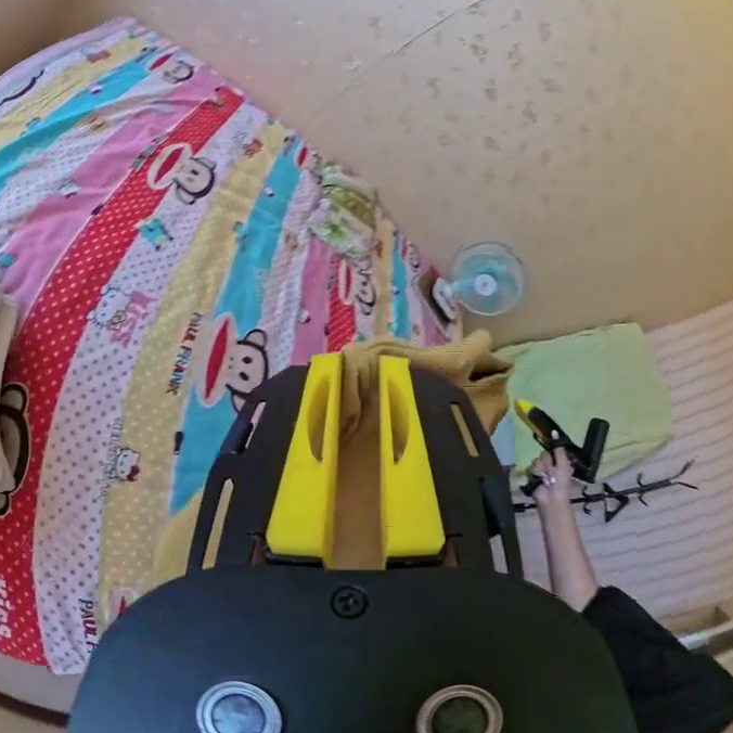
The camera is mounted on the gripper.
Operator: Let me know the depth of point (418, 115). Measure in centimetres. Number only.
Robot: 98.6
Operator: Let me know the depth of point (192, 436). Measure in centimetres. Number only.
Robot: 55.2
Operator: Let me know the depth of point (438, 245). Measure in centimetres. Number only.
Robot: 157.3
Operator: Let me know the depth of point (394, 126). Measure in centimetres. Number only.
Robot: 103.7
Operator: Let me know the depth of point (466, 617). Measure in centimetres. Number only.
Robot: 4.4
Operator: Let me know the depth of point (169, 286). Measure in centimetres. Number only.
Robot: 58.4
